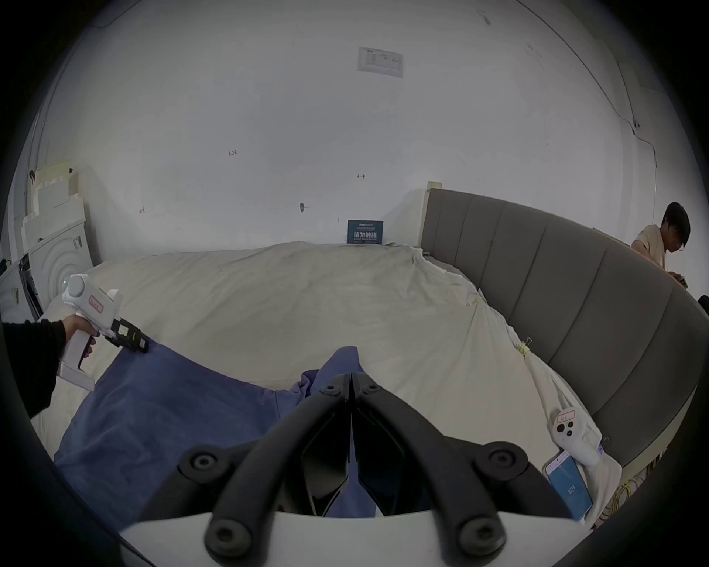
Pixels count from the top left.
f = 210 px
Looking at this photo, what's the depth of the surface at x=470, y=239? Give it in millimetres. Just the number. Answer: 598
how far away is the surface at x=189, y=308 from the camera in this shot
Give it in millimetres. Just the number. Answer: 439
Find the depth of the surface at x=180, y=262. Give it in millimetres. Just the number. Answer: 705
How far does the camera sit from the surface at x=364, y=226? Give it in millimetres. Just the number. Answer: 1006
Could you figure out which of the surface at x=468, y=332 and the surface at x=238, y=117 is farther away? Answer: surface at x=238, y=117
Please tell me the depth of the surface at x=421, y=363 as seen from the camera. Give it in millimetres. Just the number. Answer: 343
